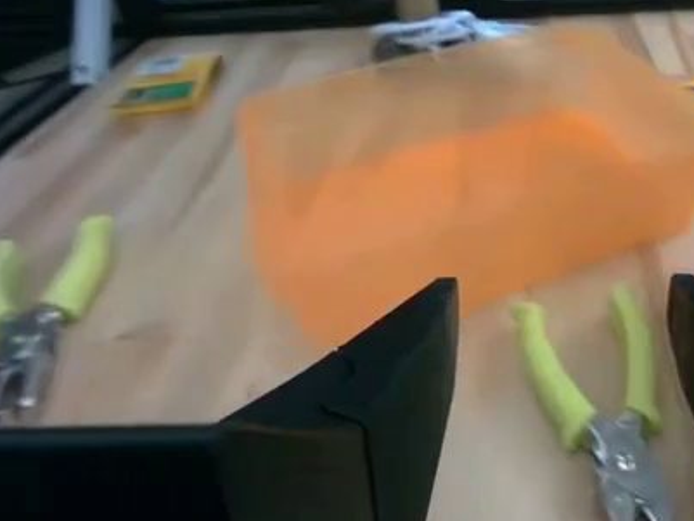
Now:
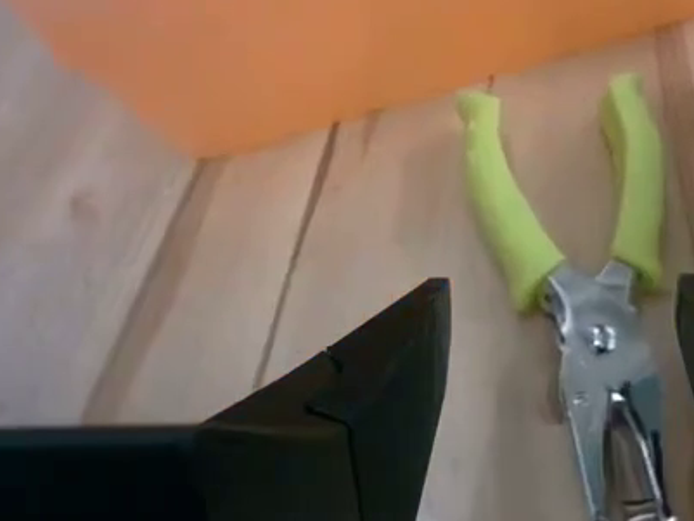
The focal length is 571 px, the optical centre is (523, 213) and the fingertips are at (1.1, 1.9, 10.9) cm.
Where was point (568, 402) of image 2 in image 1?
[609, 504]
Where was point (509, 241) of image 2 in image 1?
[556, 400]
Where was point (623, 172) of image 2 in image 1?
[628, 350]
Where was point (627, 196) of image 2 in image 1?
[631, 367]
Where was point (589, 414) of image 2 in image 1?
[623, 513]
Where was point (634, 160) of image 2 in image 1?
[634, 342]
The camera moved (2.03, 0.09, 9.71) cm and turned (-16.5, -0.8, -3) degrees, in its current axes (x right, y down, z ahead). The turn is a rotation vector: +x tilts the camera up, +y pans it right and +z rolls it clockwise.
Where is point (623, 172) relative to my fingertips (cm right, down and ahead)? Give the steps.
Same point in image 1: (628, 350)
Lens distortion: small
Corrected for the turn = (628, 350) rotated by (16.5, 0.8, 3) degrees = (630, 189)
Shift in y = 189 - 172 = 17 px
Pixels from centre = 189 - 213 = -24 px
Depth = (focal length * move down - pixels from centre * move ahead) / shift = (571 * 0.09 - (-24) * 9.71) / 17 = (51.39 - (-233.04)) / 17 = 284.43 / 17 = 16.7 cm
Right of the camera = (x - centre x) * depth / focal length = (623 - 523) * 16.7 / 571 = 2.9 cm
Down from the camera = (y - centre y) * depth / focal length = (172 - 213) * 16.7 / 571 = -1.2 cm
From the fingertips = (right, down, depth) - fingertips = (2.9, -1.2, 16.7) - (1.1, 1.9, 10.9) = (1.8, -3.1, 5.8) cm
Would closing now pinch that exact spot? no
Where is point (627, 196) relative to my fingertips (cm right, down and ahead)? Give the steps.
Same point in image 1: (631, 367)
Lens distortion: small
Corrected for the turn = (631, 367) rotated by (16.5, 0.8, 3) degrees = (632, 205)
Shift in y = 205 - 196 = 9 px, too small to triangulate
Depth ≈ 16.5 cm
Right of the camera = (x - centre x) * depth / focal length = (627 - 523) * 16.5 / 571 = 3.0 cm
Down from the camera = (y - centre y) * depth / focal length = (196 - 213) * 16.5 / 571 = -0.5 cm
From the fingertips = (right, down, depth) - fingertips = (3.0, -0.5, 16.5) - (1.1, 1.9, 10.9) = (1.9, -2.4, 5.6) cm
Would closing now pinch that exact spot? no
